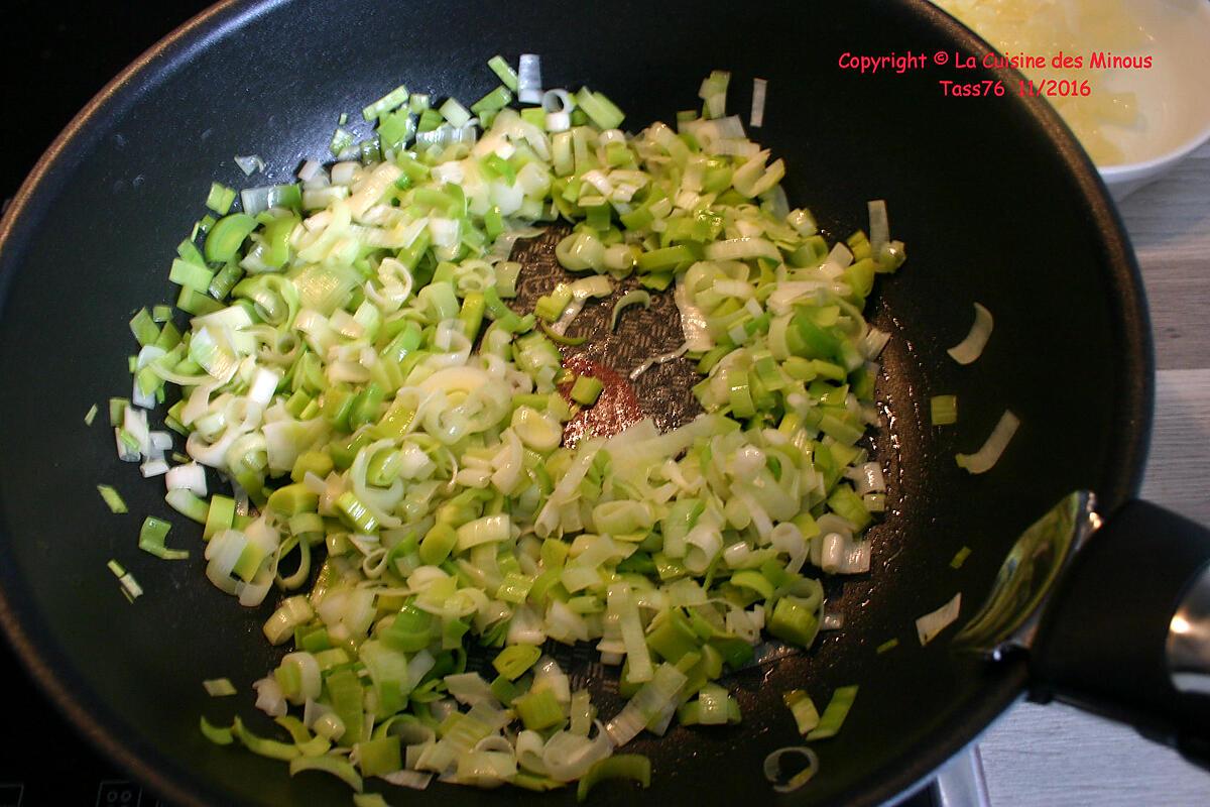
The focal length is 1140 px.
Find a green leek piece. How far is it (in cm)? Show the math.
Pixel: (346, 703)
Edges: (341, 668), (352, 744)
Span in the image = √((352 - 341)² + (744 - 668)²) = 77 px
Real span ≈ 1.7 cm
Distance from the camera = focal length · real span / span in the image = 1140 · 1.7 / 77 = 25.2 cm
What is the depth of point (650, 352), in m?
0.32
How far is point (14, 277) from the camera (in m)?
0.26
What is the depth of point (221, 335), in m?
0.30
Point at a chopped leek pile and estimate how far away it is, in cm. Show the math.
Pixel: (478, 414)
Edges: (145, 547), (901, 256)
Span in the image = √((901 - 145)² + (547 - 256)²) = 810 px
Real span ≈ 20.6 cm
Distance from the camera = focal length · real span / span in the image = 1140 · 20.6 / 810 = 29.0 cm
